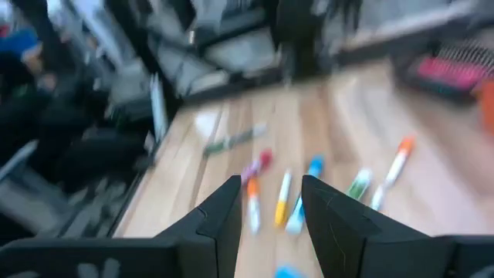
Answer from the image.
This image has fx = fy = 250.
The gripper's remaining advance to be level with the blue marker at (297, 218) is 15.5cm.
Using the gripper's own axes, the move from the fingertips to the orange highlighter at (252, 185) is 0.4cm left, 13.9cm down and 23.0cm forward.
Before approaching the blue marker at (297, 218), the arm must first move 4.9cm right and 14.1cm down.
